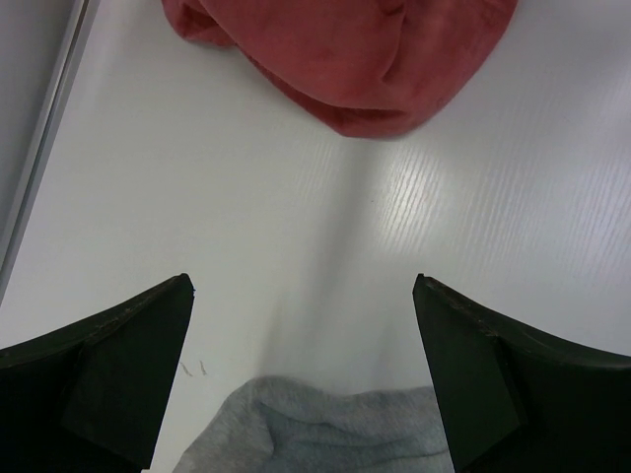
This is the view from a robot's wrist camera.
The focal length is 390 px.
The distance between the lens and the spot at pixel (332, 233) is 33.5 cm.
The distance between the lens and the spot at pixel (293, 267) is 34.0 cm.
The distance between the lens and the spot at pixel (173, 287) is 13.4 cm.
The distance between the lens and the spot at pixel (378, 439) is 30.4 cm.
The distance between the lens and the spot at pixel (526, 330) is 8.8 cm.
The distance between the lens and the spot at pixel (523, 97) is 31.0 cm.
